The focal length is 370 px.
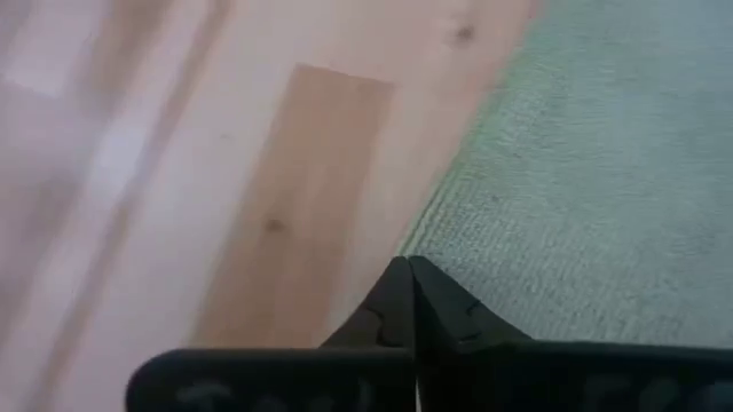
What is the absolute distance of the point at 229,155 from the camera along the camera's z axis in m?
0.126

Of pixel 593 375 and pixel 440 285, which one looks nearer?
pixel 593 375

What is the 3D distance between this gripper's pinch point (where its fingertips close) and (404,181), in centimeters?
2.8

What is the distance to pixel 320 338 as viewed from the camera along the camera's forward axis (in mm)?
110

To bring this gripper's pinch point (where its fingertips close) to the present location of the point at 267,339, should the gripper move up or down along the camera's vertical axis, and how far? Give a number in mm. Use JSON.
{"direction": "down", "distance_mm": 21}

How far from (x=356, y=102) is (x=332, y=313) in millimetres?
68

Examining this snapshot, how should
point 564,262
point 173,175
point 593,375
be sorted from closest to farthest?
point 593,375 < point 564,262 < point 173,175

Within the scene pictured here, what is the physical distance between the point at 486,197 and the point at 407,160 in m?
0.027

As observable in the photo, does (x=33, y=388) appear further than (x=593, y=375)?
Yes

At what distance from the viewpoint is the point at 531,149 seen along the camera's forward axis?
0.372 ft

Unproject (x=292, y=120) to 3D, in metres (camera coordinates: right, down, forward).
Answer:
(-0.025, -0.030, 0.126)

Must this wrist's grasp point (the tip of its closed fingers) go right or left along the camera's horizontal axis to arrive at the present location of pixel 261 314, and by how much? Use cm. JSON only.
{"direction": "left", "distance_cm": 4.3}

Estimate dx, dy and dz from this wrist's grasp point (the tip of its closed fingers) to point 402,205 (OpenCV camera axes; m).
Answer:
(0.000, -0.019, 0.006)

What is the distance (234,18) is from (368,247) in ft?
0.326

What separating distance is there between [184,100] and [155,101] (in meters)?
0.012

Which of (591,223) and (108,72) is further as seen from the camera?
(108,72)

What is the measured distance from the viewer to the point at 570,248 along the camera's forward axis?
0.350ft

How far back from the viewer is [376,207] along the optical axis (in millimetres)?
116

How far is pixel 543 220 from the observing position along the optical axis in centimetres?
10.9

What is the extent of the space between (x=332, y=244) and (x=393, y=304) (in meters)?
0.045

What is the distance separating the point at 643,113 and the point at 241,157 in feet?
0.419

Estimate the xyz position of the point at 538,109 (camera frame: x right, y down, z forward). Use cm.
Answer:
(5.4, -3.1, 11.6)

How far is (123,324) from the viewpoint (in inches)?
4.64

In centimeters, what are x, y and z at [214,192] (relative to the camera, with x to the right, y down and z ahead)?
(-5.1, -0.5, 12.4)

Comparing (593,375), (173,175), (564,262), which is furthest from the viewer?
(173,175)

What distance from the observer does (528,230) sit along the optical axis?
0.109 meters

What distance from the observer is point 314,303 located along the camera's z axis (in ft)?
0.368
